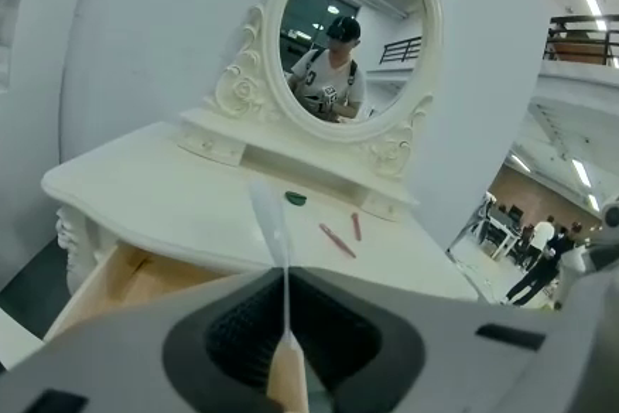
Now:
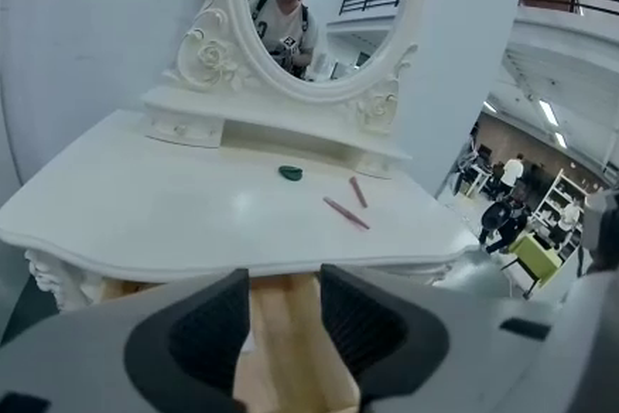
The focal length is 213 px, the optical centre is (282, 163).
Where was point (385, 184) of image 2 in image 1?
[387, 225]
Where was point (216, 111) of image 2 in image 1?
[241, 135]
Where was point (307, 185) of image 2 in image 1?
[308, 212]
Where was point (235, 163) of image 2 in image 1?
[248, 182]
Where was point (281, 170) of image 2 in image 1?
[287, 194]
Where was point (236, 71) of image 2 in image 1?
[263, 105]
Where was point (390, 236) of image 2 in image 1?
[377, 270]
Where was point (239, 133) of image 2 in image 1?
[259, 158]
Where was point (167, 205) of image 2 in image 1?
[182, 201]
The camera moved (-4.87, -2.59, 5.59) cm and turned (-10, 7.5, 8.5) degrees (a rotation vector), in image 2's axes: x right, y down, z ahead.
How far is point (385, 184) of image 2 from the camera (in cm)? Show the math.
In image 1: (387, 225)
Lens distortion: too large to triangulate
Estimated depth: about 59.5 cm
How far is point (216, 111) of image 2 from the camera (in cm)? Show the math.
In image 1: (241, 135)
Lens distortion: small
Without the rotation = (241, 135) rotated by (10, -7.5, -8.5) degrees = (202, 103)
Shift in x = 202 - 216 = -14 px
Pixels from centre = 202 - 282 = -80 px
Depth = (focal length * move right - pixels from centre * move ahead) / shift = (213 * (-4.87) - (-80) * 5.59) / (-14) = (-1037.31 - (-447.2)) / (-14) = -590.11 / (-14) = 42.2 cm
